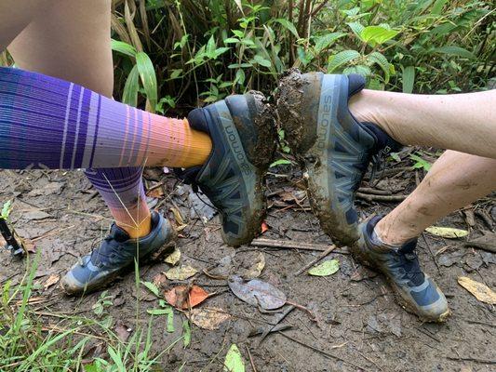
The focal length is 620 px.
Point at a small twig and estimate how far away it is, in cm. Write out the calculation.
Pixel: (293, 245)
Opposite edges: (252, 241), (349, 252)
Apparent size = sqrt((349 - 252)^2 + (252 - 241)^2) = 98 px
Real size: about 18.0 cm
Depth = focal length * real size / apparent size = 620 * 18.0 / 98 = 113.9 cm
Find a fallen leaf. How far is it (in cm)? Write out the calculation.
Pixel: (257, 293)
Opposite edges: (227, 282), (285, 302)
Apparent size = sqrt((285 - 227)^2 + (302 - 282)^2) = 61 px
Real size: about 10.3 cm
Depth = focal length * real size / apparent size = 620 * 10.3 / 61 = 104.7 cm
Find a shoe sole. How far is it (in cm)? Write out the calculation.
Pixel: (310, 149)
Opposite edges: (291, 71), (341, 244)
Apparent size = sqrt((341 - 291)^2 + (244 - 71)^2) = 180 px
Real size: about 25.9 cm
Depth = focal length * real size / apparent size = 620 * 25.9 / 180 = 89.2 cm
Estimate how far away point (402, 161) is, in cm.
129.5
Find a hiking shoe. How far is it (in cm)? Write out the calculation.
Pixel: (329, 144)
Opposite edges: (313, 73), (354, 241)
Apparent size = sqrt((354 - 313)^2 + (241 - 73)^2) = 173 px
Real size: about 24.7 cm
Depth = focal length * real size / apparent size = 620 * 24.7 / 173 = 88.5 cm
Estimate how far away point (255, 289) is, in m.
1.052
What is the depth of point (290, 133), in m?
0.896
